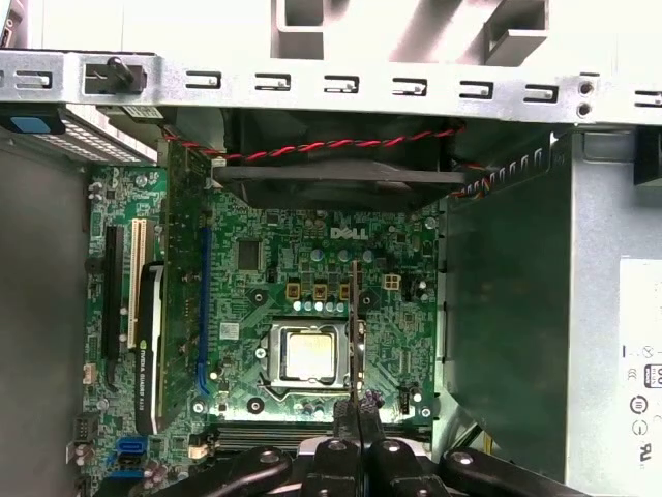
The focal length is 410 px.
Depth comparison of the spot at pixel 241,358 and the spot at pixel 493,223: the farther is the spot at pixel 241,358.
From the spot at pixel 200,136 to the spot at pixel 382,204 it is 98 mm.
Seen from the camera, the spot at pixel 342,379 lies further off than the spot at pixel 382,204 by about 60 mm.
